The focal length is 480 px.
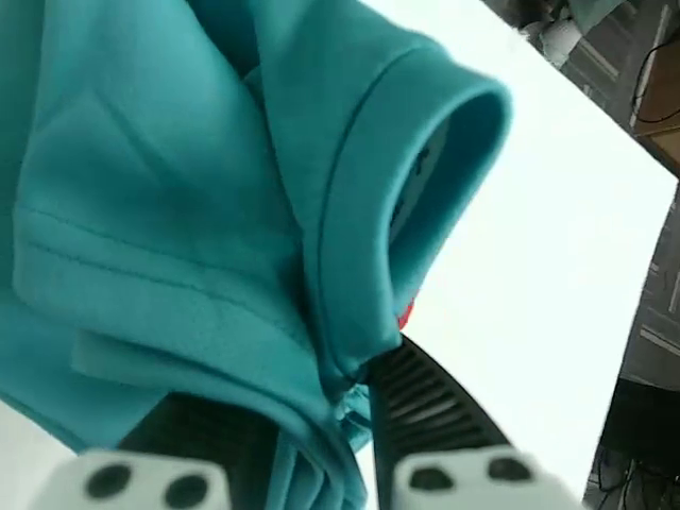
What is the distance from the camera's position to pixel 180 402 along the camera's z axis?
95 mm

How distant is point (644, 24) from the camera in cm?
148.3

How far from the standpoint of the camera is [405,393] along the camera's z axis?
0.323 feet

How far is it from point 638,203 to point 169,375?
0.429 metres

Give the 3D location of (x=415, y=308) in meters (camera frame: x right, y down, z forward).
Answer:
(0.043, 0.035, 0.315)

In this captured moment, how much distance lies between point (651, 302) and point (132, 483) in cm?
183.6

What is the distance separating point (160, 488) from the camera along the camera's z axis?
0.227 ft

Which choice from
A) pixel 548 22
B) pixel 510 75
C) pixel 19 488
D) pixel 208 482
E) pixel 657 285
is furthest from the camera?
pixel 657 285

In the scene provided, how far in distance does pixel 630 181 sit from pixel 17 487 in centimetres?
46.5

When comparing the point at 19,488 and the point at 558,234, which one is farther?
the point at 558,234

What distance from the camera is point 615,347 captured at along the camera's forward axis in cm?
40.2

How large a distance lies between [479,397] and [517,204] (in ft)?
0.466

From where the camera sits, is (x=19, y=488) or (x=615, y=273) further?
(x=615, y=273)

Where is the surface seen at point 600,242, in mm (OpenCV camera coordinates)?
(204, -10, 392)

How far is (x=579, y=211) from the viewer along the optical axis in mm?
380

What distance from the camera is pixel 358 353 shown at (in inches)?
4.47

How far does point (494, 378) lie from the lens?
344mm

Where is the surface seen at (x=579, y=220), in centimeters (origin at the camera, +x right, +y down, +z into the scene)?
(18.1, -2.8, 38.1)

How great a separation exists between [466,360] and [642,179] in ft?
0.767

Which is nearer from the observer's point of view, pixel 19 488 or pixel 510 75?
pixel 19 488

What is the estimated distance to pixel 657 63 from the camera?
149.4 cm

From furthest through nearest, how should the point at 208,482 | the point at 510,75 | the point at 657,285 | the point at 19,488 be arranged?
the point at 657,285 → the point at 510,75 → the point at 19,488 → the point at 208,482

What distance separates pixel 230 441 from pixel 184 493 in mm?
17
